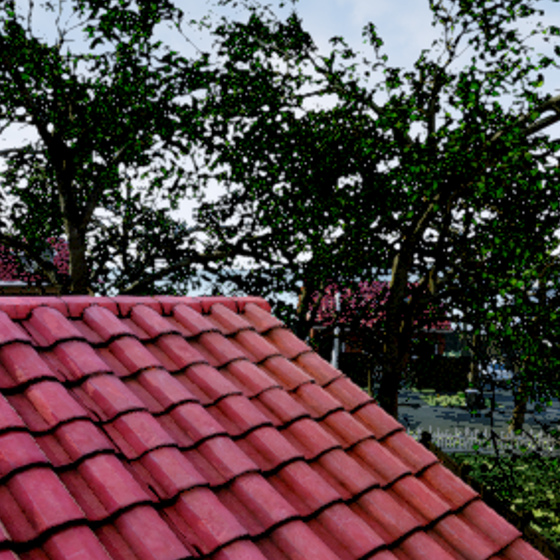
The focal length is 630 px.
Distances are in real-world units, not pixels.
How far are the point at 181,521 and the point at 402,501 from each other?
2.25m

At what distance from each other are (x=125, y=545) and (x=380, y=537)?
2153 mm

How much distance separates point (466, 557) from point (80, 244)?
42.6 ft

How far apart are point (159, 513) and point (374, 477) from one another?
7.46 feet

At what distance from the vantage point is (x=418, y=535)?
16.3 feet

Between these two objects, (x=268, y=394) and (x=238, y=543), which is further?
(x=268, y=394)

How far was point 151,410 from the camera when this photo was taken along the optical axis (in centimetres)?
497

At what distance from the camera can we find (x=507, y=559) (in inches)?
213

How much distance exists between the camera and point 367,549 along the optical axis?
178 inches

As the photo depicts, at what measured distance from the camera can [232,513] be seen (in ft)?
14.2

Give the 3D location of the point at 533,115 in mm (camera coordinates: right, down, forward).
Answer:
(3169, -1986, 8845)

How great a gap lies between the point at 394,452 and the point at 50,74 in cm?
1104

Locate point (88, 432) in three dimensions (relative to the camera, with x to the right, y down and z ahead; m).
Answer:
(-1.37, 1.09, 4.28)

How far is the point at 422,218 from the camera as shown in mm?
16126

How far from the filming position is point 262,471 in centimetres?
489

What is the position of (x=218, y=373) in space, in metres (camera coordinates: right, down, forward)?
(-0.60, 0.91, 5.89)

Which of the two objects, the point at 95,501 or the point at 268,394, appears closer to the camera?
the point at 95,501

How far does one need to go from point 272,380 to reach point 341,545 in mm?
1936

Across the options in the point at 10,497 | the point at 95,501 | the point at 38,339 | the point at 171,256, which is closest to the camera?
the point at 10,497

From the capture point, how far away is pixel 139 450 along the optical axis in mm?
4427

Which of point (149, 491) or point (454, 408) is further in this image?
point (454, 408)

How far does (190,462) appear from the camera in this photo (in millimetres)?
4638

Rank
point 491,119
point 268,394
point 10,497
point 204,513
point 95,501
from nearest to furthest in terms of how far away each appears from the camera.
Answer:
point 10,497 → point 95,501 → point 204,513 → point 268,394 → point 491,119
